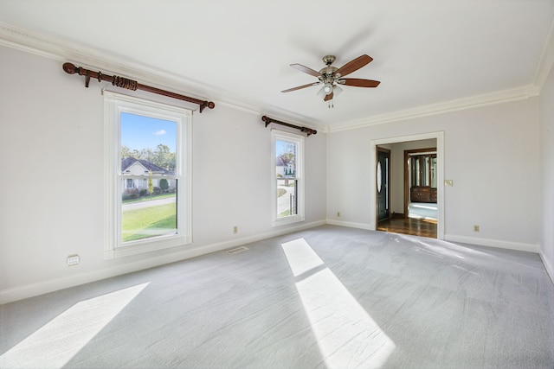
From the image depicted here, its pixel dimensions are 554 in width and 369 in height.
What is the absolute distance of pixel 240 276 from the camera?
2.90 metres

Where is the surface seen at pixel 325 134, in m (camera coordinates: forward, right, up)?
(6.20, 1.27, 1.30)

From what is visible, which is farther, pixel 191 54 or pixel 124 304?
pixel 191 54

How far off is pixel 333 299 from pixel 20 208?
3.19m

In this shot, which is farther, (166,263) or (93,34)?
(166,263)

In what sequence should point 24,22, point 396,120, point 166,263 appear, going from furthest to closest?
point 396,120 > point 166,263 > point 24,22

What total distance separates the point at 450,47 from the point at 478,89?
179cm

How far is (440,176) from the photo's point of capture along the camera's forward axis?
4.58 meters

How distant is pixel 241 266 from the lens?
3.21 metres

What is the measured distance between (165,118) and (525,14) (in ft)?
13.2

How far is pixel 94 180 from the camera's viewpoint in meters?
2.76

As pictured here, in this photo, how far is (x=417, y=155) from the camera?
10648 mm

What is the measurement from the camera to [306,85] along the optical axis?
2.95 metres

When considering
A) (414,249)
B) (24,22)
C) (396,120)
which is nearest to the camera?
(24,22)

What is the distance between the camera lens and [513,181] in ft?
12.8

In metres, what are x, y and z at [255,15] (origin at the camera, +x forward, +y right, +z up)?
(2.10, -0.19, 1.49)

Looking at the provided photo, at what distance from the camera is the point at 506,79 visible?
3.43m

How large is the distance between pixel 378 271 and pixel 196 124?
330cm

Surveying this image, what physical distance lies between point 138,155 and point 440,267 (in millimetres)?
4214

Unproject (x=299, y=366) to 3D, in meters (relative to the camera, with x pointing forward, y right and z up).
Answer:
(1.50, 0.14, -1.15)

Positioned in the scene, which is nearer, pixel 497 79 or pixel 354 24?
pixel 354 24

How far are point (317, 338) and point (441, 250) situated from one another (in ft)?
10.5

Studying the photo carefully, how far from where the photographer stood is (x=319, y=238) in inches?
186
